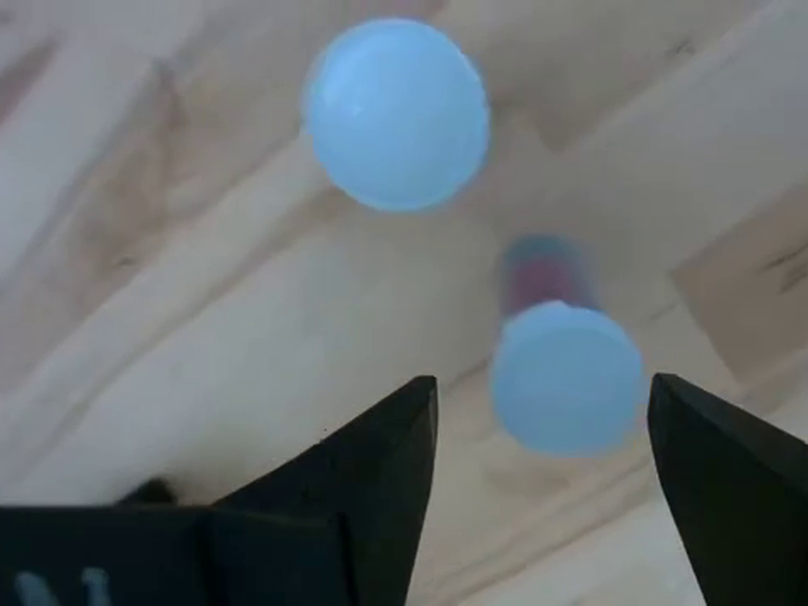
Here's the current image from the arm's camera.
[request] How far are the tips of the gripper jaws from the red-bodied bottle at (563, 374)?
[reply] 14 mm
